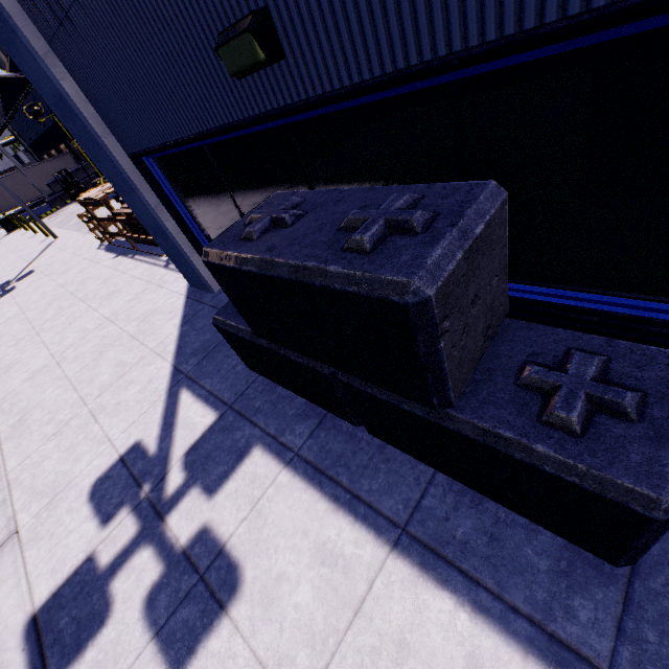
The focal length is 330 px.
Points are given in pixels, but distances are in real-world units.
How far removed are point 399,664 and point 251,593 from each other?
46.9 inches

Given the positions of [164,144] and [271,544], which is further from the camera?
[164,144]

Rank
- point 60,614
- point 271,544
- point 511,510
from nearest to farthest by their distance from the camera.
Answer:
point 511,510 → point 271,544 → point 60,614

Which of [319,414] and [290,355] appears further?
[319,414]

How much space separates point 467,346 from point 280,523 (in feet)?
7.37

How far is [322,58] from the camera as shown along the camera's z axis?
2.16 m

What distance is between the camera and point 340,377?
261 centimetres

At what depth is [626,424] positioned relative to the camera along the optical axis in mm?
1659

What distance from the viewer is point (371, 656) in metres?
2.12

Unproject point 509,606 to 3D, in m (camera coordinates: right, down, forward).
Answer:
(1.08, 1.68, 2.07)

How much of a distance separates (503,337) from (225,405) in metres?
3.29

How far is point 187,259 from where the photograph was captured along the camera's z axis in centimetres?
602

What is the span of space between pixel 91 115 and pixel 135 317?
3.70 meters

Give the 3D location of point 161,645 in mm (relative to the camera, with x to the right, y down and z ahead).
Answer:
(-1333, 2397, 2578)

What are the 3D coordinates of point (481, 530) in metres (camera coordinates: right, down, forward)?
(1.05, 1.40, 2.39)

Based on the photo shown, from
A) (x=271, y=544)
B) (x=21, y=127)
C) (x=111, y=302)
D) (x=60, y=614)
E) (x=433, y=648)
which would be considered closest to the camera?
(x=433, y=648)

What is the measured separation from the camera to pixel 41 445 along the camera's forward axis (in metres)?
4.96

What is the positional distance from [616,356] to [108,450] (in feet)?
17.6

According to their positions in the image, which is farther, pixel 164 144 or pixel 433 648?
pixel 164 144

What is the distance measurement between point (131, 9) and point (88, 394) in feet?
16.9

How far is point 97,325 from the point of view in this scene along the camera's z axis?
741 centimetres

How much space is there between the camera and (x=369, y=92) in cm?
213

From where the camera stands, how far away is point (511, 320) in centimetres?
235
